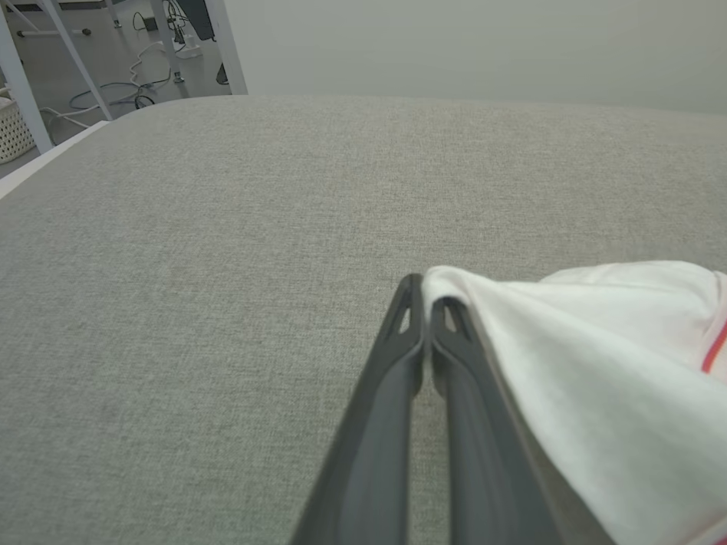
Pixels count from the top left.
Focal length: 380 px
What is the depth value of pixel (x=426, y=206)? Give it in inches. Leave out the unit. 9.0
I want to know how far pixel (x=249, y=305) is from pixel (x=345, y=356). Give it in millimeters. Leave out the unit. 58
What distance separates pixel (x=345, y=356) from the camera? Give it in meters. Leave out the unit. 0.169
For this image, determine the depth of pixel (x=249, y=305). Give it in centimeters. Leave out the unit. 19.3
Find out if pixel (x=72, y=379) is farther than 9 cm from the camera yes
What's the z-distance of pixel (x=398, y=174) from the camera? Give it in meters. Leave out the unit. 0.255
